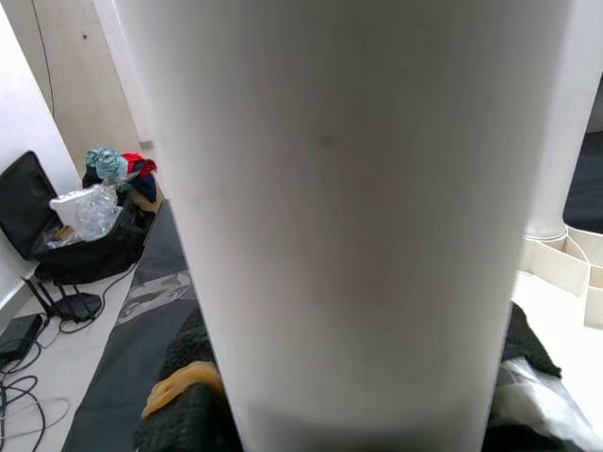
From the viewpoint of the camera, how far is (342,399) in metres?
0.064

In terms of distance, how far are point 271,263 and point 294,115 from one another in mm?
20

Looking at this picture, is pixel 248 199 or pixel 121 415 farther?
pixel 121 415

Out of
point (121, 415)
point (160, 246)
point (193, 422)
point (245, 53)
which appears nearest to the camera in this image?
point (245, 53)

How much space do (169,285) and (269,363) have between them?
0.327 m

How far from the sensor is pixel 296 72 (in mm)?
46

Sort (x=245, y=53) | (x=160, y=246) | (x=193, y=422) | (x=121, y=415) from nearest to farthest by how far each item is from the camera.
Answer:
1. (x=245, y=53)
2. (x=193, y=422)
3. (x=121, y=415)
4. (x=160, y=246)

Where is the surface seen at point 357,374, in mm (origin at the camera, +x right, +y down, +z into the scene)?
(9, 25, 61)

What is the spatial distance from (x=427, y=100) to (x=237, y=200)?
0.027 metres

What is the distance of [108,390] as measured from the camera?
26.8 cm

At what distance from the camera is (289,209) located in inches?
1.98

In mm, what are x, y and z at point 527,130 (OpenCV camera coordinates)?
(31, -12, 51)

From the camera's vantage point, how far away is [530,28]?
0.046 metres

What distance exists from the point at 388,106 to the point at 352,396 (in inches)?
1.83

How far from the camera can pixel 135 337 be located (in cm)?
31.0

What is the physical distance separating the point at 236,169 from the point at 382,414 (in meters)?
0.048

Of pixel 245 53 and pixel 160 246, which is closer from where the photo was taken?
pixel 245 53

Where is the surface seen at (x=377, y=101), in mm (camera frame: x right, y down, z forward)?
(10, -14, 46)

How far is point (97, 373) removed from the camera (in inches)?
11.13

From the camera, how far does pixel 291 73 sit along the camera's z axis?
46 mm

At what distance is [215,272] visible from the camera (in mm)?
60

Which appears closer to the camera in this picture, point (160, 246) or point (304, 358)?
point (304, 358)
